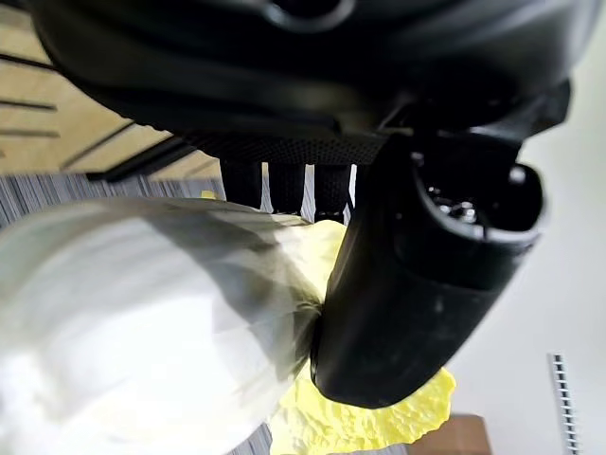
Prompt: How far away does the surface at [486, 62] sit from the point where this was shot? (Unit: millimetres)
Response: Approx. 41 millimetres.

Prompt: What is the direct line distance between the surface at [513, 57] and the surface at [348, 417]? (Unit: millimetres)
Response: Approx. 121 millimetres.

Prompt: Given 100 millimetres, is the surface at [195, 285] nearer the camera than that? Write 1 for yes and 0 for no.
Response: 1

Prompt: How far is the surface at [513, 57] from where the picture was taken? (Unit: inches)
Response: Approx. 1.6 inches.

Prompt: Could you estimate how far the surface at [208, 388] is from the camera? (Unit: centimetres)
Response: Approx. 7.5 centimetres.

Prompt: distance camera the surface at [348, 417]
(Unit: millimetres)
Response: Approx. 113 millimetres.

